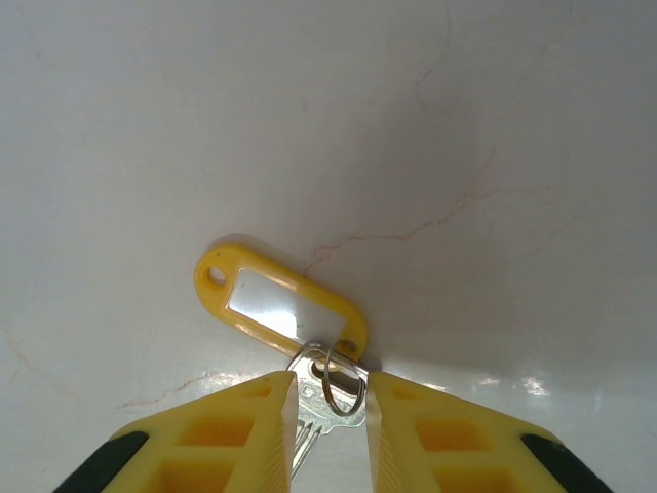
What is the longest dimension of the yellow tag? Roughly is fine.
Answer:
5 centimeters.
